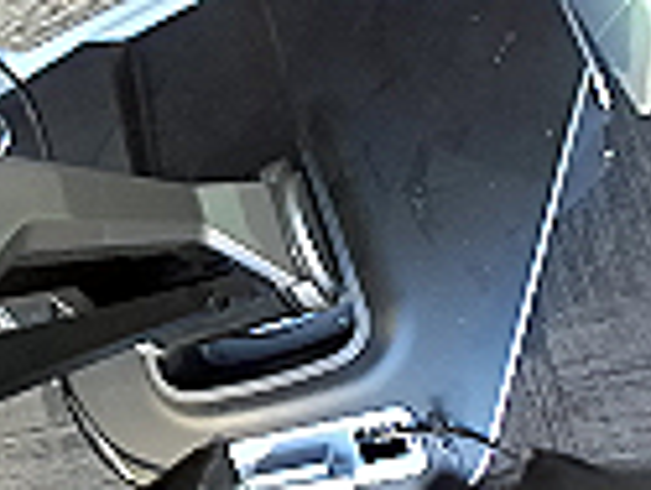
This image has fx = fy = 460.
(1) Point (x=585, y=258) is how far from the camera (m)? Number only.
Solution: 0.630
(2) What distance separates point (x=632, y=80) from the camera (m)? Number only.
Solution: 0.524
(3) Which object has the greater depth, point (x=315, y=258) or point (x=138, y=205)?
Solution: point (x=315, y=258)
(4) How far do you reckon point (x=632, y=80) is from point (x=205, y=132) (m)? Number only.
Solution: 0.475
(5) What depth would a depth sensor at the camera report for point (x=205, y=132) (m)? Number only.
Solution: 0.481
